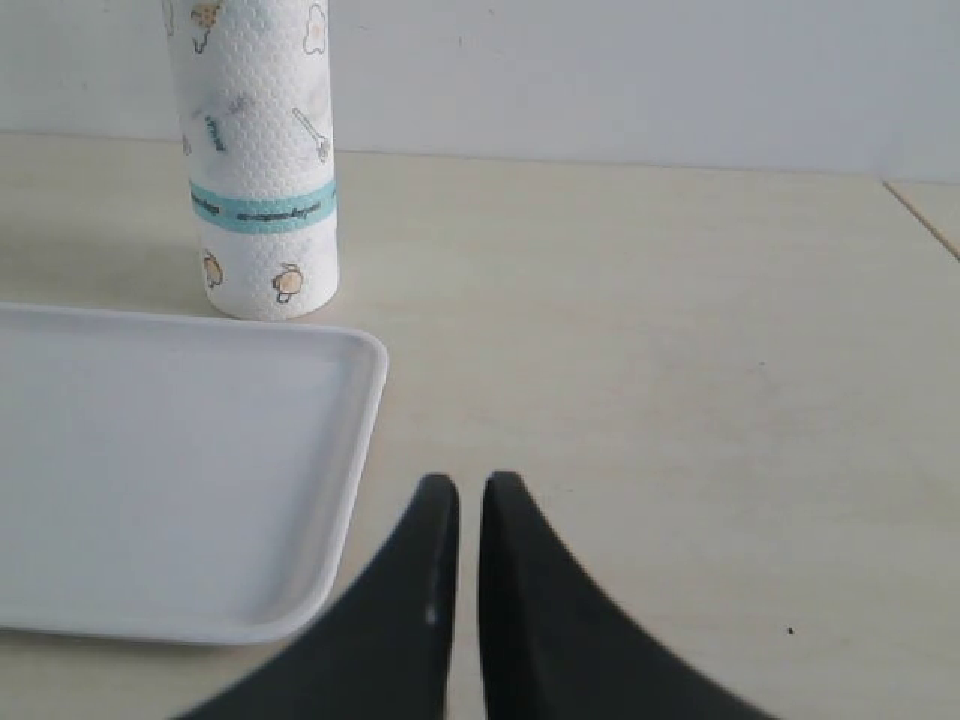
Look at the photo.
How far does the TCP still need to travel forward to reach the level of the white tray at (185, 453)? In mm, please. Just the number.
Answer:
212
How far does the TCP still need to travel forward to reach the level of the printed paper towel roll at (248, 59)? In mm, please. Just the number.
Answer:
286
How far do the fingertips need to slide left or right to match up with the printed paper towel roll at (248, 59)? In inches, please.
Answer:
left by 4
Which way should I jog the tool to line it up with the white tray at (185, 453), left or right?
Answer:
left
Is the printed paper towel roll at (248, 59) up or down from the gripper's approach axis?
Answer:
up
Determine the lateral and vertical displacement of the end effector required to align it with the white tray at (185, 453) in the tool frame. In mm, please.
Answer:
left by 137 and down by 108
